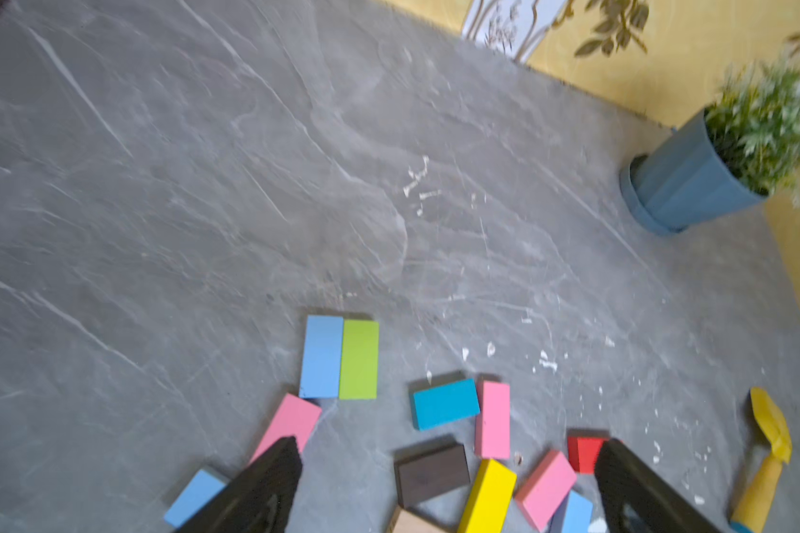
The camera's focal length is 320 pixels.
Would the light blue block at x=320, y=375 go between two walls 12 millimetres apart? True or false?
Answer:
false
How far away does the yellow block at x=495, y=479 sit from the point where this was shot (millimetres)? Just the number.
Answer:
278
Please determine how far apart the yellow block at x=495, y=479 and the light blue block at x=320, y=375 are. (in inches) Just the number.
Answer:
6.7
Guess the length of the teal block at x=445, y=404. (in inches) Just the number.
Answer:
2.4
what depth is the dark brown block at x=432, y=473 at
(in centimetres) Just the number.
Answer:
26.2
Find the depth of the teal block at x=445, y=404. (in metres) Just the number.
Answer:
0.283
